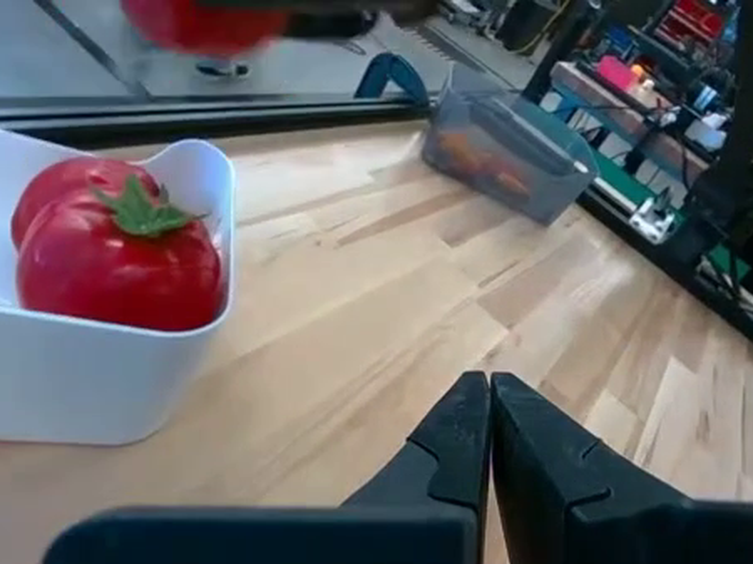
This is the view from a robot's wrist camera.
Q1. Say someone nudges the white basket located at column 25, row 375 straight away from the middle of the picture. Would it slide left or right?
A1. left

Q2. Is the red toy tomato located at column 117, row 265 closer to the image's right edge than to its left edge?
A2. no

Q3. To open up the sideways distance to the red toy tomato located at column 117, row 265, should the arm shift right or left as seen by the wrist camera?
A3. right

